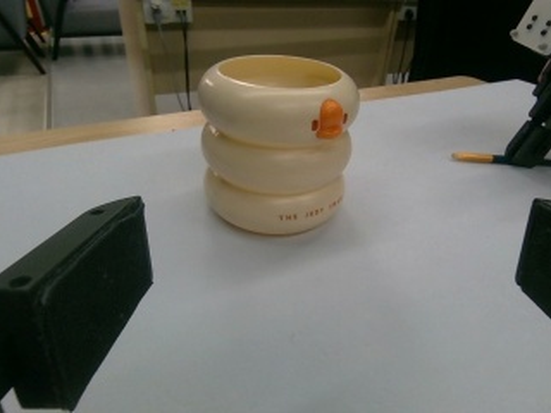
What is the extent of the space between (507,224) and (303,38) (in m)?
1.620

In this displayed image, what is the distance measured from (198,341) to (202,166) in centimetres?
18.4

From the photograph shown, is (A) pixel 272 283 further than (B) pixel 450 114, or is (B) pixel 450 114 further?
(B) pixel 450 114

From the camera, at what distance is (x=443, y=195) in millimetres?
314

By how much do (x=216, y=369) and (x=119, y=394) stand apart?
0.140ft

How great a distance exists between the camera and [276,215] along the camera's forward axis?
0.243 m

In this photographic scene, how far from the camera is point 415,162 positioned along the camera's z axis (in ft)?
1.186

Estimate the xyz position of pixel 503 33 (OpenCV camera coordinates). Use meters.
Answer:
(0.717, -0.544, 1.129)

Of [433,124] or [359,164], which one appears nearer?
[359,164]

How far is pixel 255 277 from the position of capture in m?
0.229

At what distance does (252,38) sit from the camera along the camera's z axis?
1602 millimetres

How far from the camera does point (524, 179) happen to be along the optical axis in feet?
1.116

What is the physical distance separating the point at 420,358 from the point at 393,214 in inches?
5.01

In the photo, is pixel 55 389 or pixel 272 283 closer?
pixel 55 389

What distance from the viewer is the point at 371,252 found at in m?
0.252

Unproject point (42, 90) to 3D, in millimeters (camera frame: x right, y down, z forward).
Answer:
(-1590, -795, 2622)

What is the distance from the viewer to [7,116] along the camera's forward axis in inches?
88.18

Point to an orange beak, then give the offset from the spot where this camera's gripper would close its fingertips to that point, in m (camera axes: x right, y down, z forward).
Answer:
(329, 117), offset (0.015, -0.051, 0.096)

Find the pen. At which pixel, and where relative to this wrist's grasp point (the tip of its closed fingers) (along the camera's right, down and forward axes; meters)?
[474, 155], offset (0.185, -0.053, 0.254)
